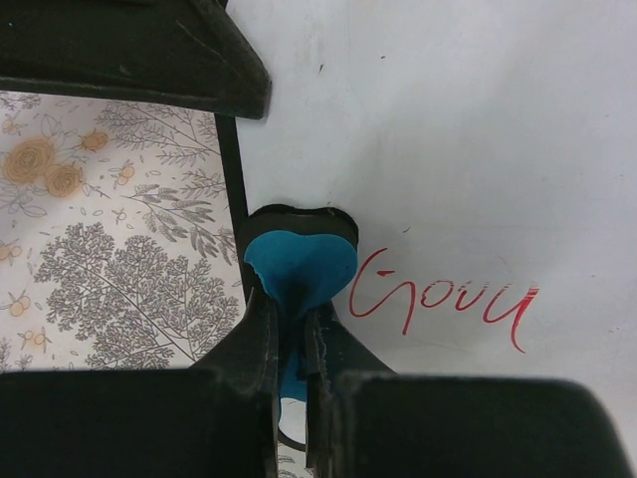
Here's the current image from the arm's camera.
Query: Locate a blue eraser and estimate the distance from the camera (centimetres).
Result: (302, 261), 11.9 centimetres
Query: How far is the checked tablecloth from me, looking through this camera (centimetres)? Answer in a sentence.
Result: I can't spot any checked tablecloth.
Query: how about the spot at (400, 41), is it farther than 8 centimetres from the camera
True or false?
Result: true
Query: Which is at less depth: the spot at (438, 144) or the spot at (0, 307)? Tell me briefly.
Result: Looks like the spot at (438, 144).
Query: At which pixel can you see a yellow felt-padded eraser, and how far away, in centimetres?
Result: I can't see the yellow felt-padded eraser here.
